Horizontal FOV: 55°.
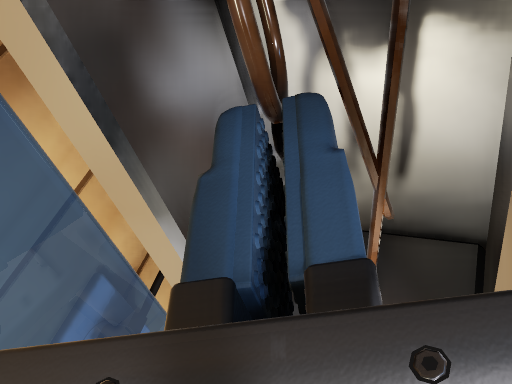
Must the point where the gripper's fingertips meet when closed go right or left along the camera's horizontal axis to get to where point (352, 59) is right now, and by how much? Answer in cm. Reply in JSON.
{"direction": "right", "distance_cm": 2.2}

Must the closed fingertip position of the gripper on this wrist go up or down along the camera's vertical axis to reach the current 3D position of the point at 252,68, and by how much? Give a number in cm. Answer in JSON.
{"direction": "up", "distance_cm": 1.7}

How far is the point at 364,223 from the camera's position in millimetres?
213

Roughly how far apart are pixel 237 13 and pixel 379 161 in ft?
0.197

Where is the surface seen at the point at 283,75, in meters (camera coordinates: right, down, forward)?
(0.008, -0.033, 0.139)

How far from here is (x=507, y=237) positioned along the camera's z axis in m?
0.099

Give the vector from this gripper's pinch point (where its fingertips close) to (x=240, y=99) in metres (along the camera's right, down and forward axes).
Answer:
(-0.013, -0.023, 0.042)

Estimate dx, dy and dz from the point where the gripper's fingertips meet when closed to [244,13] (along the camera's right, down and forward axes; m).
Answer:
(-0.010, -0.026, -0.032)

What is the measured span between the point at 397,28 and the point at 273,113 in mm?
34

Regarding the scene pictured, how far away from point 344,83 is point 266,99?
0.064 ft

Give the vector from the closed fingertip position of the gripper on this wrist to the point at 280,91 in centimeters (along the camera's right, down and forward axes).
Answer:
(-0.1, -1.8, 0.4)

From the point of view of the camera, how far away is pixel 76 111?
0.112 metres

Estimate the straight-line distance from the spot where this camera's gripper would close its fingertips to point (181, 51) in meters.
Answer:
0.042

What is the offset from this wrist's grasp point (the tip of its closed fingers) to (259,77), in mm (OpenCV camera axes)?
(-7, -16, -22)

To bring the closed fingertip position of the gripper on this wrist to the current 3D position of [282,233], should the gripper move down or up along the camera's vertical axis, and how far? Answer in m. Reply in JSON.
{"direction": "down", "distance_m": 0.020}

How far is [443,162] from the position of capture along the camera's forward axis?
17.2 centimetres

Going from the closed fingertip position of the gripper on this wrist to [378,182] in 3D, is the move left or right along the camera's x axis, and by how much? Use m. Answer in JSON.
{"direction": "right", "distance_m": 0.028}

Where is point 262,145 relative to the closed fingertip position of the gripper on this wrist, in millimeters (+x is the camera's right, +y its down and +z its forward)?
(-6, -1, -18)

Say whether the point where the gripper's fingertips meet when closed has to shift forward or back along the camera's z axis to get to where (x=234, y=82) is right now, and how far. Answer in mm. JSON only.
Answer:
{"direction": "forward", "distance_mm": 36}

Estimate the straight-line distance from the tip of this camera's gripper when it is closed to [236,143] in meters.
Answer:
0.026
